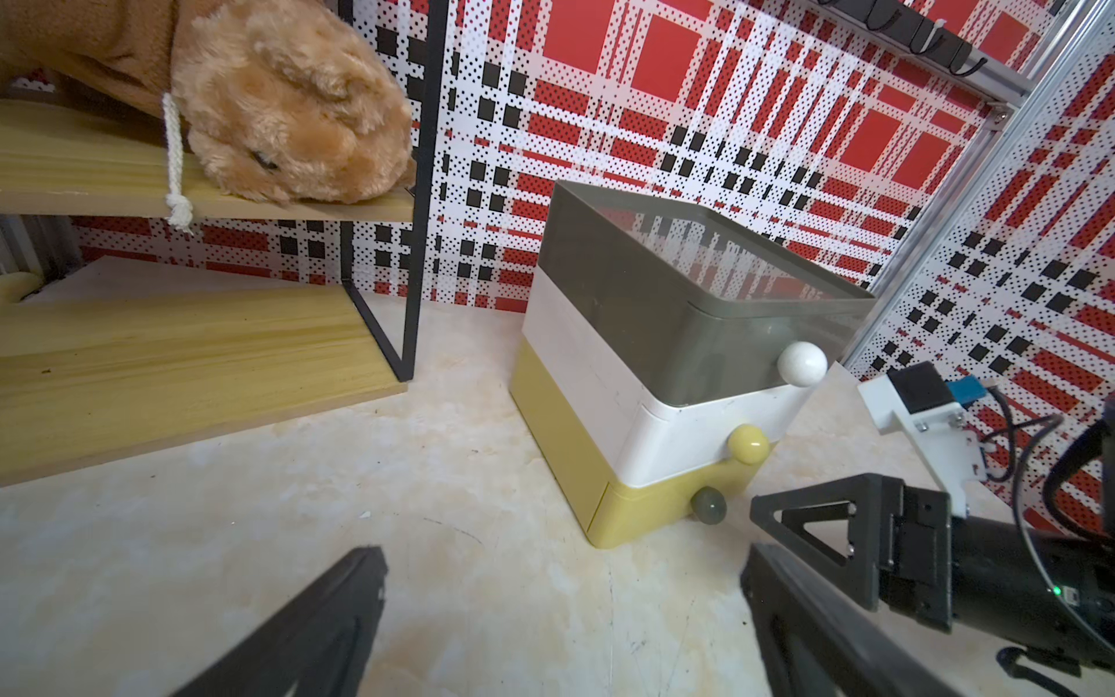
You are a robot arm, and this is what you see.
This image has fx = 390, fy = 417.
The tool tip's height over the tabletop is 190 mm.
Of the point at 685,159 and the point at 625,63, the point at 625,63 is higher.
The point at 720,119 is 300 mm above the tabletop.
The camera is 280 mm above the tabletop.
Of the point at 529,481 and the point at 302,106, the point at 529,481 is lower.
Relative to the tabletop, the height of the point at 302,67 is 254 mm.
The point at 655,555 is 0 mm above the tabletop.
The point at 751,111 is 320 mm above the tabletop.
